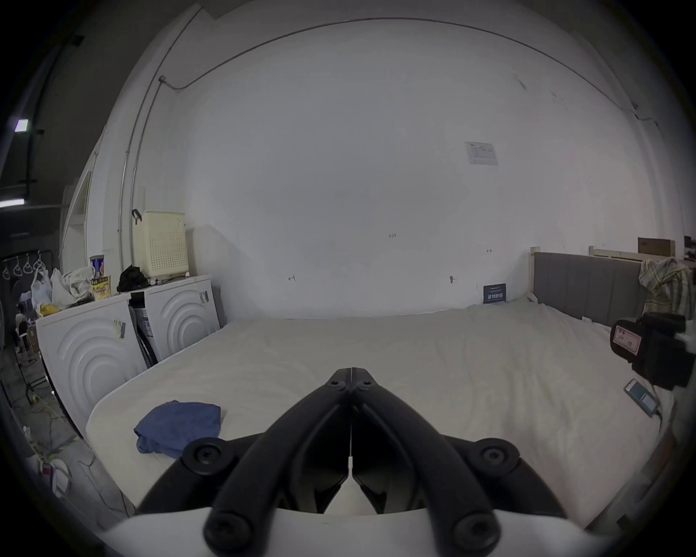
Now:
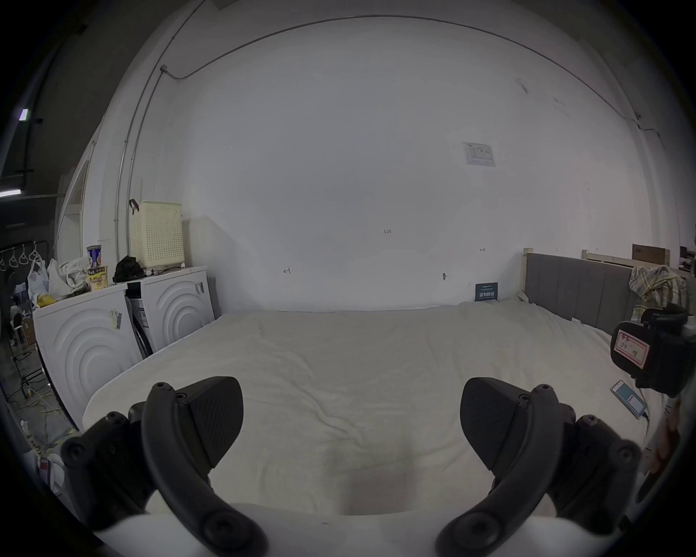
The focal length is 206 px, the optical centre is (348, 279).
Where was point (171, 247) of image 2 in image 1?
[175, 256]
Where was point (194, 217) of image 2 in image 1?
[198, 225]
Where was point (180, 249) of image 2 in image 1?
[184, 258]
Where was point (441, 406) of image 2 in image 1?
[452, 414]
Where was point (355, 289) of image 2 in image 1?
[361, 295]
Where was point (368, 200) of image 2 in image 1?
[371, 204]
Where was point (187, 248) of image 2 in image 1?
[191, 257]
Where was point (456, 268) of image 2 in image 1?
[463, 271]
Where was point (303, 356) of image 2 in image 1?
[309, 365]
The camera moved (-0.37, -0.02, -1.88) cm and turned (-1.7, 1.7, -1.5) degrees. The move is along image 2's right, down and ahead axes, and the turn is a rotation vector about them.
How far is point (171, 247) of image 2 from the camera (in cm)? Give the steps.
In image 1: (175, 256)
Lens distortion: too large to triangulate
Depth ≈ 110.0 cm
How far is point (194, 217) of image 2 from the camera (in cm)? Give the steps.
In image 1: (198, 225)
Lens distortion: too large to triangulate
Depth ≈ 130.7 cm
